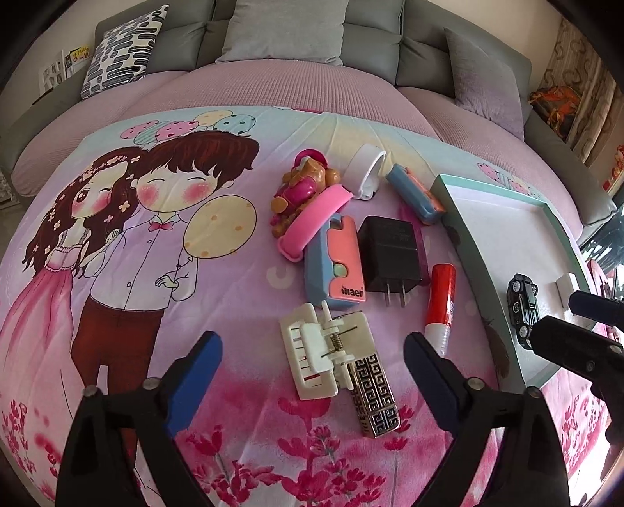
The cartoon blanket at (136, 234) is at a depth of 17 cm.
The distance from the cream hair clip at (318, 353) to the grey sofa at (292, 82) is 54 cm.
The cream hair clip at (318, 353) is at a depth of 10 cm.
